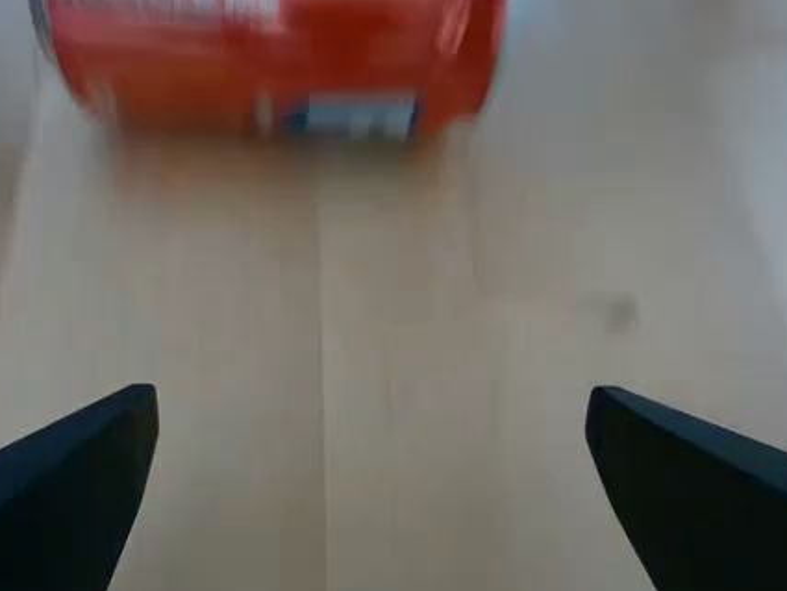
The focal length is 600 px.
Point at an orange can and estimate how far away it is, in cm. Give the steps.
Location: (254, 49)
Opposite edges: (47, 52), (497, 52)
Span in pixels = 497 - 47 = 450 px
True span ≈ 12.1 cm
Distance = focal length · true span / span in pixels = 600 · 12.1 / 450 = 16.1 cm
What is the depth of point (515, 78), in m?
0.21
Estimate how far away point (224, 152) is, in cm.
19.4
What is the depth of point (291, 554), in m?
0.15
